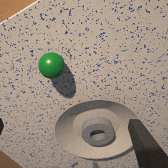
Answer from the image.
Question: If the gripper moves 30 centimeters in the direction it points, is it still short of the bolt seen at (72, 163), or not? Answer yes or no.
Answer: No.

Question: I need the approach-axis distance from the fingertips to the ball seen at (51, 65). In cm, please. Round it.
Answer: 11 centimeters.

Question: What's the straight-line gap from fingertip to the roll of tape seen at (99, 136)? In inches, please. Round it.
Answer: 9 inches.

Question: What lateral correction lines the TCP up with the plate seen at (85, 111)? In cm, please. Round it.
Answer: 2 centimeters right.

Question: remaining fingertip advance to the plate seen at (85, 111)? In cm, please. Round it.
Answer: 14 centimeters.

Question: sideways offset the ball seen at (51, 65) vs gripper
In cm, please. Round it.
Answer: 3 centimeters left.

